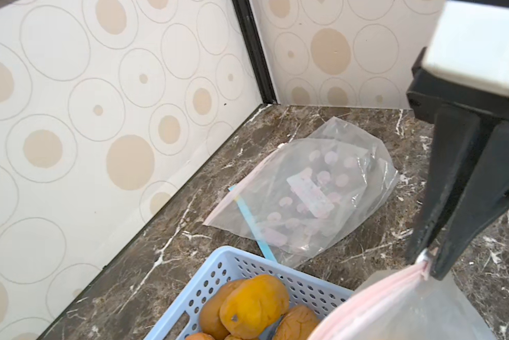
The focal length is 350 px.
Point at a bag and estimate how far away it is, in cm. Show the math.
Position in the image: (322, 182)
Edges: (258, 239), (374, 136)
Apparent span = sqrt((374 - 258)**2 + (239 - 136)**2) = 155 px
Actual span ~ 26.8 cm
Depth = focal length * actual span / apparent span = 350 * 26.8 / 155 = 60.5 cm
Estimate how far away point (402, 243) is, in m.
0.507
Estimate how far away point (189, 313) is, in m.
0.445
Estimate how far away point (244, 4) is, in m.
0.846
